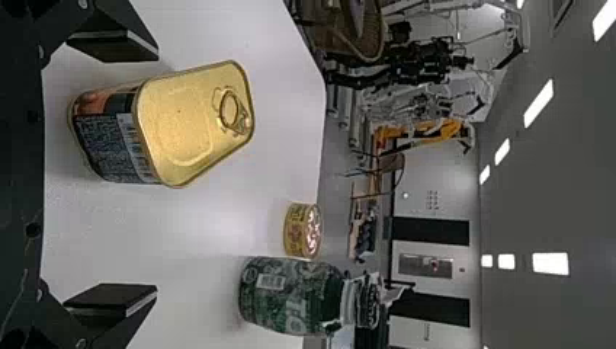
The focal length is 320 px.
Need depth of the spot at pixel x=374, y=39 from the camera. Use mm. 1741 millimeters
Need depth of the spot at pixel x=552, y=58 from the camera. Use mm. 4487 millimeters
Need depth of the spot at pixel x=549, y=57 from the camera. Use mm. 4555 millimeters
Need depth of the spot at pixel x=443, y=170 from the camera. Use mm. 7488 millimeters
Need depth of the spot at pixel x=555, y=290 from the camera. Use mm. 3982 millimeters
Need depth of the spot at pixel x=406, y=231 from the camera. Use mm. 7799 millimeters
